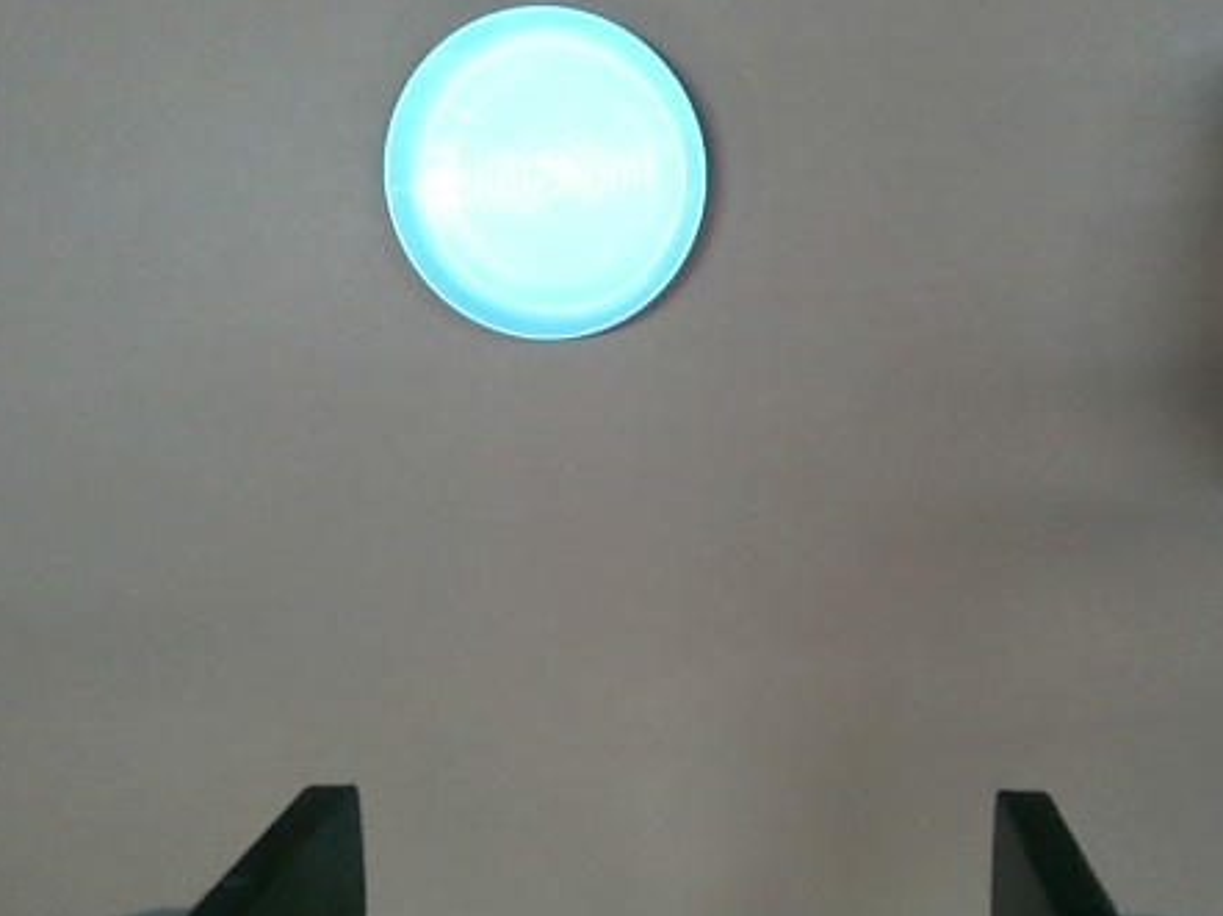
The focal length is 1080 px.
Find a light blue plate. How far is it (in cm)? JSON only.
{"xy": [543, 142], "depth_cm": 61.6}
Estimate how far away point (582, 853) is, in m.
0.711
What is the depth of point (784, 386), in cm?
64.7
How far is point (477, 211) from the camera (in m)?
0.625
